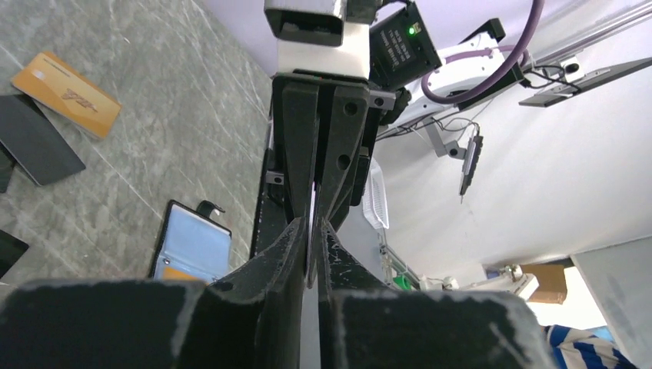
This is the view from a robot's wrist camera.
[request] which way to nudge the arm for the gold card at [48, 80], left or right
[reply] left
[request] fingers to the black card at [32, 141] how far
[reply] 31.0 centimetres
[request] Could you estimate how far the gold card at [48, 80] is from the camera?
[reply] 33.1 centimetres
